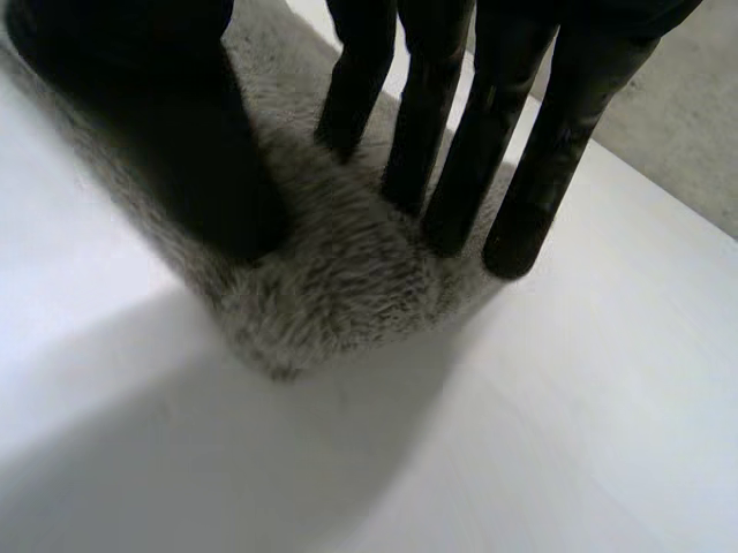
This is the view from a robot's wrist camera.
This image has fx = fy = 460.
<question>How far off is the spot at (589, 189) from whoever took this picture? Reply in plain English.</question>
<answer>The camera sees the spot at (589, 189) at a depth of 48.7 centimetres.</answer>
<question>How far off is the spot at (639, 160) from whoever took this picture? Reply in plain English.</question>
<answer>The camera sees the spot at (639, 160) at a depth of 58.6 centimetres.</answer>
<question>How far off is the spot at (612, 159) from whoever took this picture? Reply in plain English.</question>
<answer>The camera sees the spot at (612, 159) at a depth of 56.0 centimetres.</answer>
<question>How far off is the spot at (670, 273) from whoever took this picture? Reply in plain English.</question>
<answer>The camera sees the spot at (670, 273) at a depth of 44.3 centimetres.</answer>
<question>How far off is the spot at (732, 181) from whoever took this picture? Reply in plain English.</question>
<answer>The camera sees the spot at (732, 181) at a depth of 53.8 centimetres.</answer>
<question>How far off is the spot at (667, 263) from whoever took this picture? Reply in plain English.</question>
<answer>The camera sees the spot at (667, 263) at a depth of 45.3 centimetres.</answer>
